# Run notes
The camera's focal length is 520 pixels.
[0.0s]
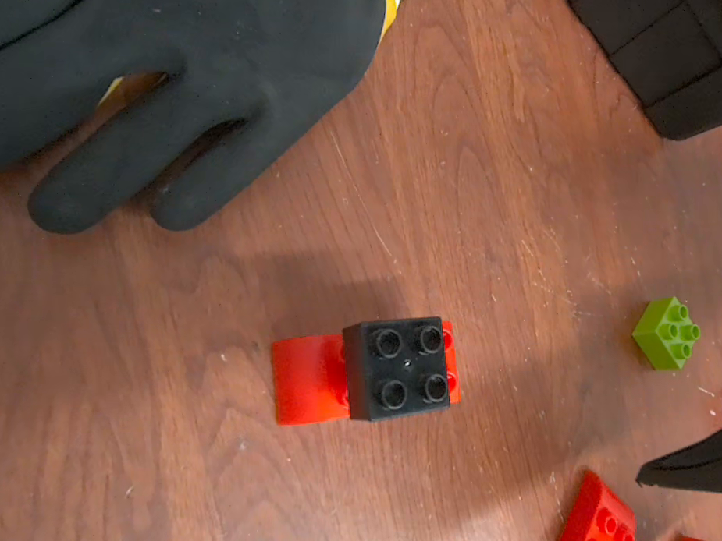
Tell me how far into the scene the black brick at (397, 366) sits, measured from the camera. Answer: 0.184 m.
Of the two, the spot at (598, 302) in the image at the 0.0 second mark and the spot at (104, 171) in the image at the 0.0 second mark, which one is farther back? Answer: The spot at (598, 302) in the image at the 0.0 second mark.
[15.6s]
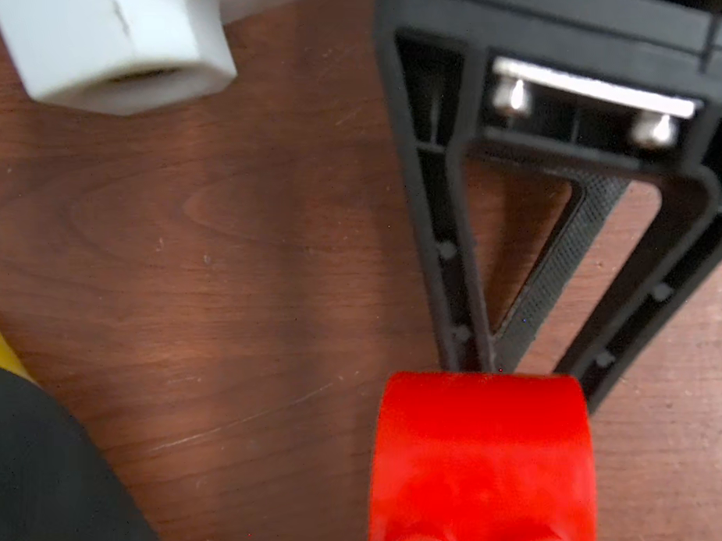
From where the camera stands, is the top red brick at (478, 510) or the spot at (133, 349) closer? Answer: The top red brick at (478, 510).
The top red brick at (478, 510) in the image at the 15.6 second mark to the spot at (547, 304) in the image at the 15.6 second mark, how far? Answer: 0.085 m.
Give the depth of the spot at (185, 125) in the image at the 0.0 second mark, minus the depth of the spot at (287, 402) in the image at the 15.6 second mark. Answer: 0.030 m.
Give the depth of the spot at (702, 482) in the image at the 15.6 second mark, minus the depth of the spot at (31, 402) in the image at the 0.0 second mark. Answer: -0.052 m.
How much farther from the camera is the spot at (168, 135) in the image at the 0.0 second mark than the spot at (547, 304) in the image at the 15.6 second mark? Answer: 0.063 m.
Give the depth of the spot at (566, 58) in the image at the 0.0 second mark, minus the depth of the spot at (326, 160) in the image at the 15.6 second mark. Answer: 0.133 m.
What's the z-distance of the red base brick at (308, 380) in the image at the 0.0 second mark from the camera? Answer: 0.212 m.
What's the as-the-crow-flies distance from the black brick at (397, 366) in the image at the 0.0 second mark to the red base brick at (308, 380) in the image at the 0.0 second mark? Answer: 0.044 m.
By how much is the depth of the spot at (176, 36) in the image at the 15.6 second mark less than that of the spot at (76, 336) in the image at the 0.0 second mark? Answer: 0.081 m.
